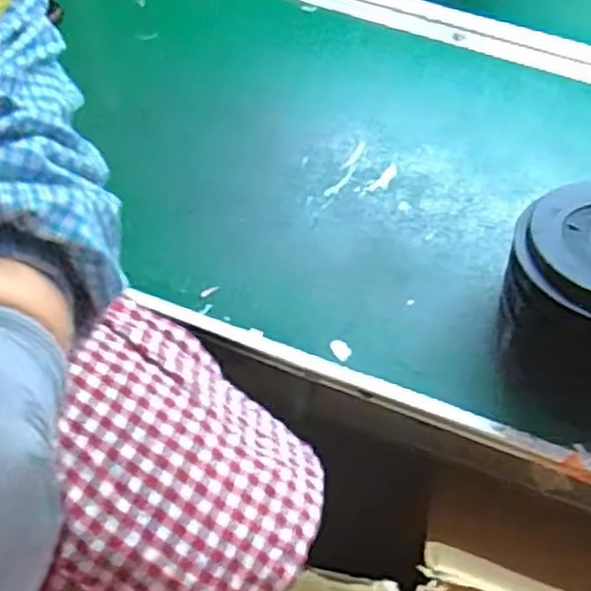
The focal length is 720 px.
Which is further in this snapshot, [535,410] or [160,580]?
[535,410]

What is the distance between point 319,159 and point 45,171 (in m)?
0.303

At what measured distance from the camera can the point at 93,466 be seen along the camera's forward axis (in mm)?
358

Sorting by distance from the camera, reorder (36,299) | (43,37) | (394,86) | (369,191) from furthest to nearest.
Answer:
(394,86) > (369,191) > (43,37) > (36,299)

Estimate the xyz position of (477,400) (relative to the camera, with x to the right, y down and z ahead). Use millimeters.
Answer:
(118, 67, 470)

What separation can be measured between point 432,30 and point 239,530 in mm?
461

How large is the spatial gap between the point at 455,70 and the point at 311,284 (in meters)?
0.247

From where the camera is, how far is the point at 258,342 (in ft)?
1.597

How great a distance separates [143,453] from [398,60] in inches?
16.21

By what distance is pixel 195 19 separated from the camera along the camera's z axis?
25.13 inches

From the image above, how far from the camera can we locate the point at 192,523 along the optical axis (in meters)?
0.356

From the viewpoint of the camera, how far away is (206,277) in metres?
0.511

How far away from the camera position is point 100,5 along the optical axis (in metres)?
0.632

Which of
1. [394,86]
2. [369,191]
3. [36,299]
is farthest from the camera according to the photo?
[394,86]

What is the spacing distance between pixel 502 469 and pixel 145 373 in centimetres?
33.8

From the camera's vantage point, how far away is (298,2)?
645mm

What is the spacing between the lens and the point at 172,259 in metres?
0.518

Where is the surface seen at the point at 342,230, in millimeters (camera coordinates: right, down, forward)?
(35, -49, 532)

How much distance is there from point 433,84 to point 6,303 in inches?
17.45

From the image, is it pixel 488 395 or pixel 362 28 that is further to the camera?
pixel 362 28

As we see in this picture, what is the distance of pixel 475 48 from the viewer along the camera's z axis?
0.620 meters

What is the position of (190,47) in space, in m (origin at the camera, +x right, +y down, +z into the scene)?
(-0.092, -0.216, 0.619)

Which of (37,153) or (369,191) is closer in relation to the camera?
(37,153)
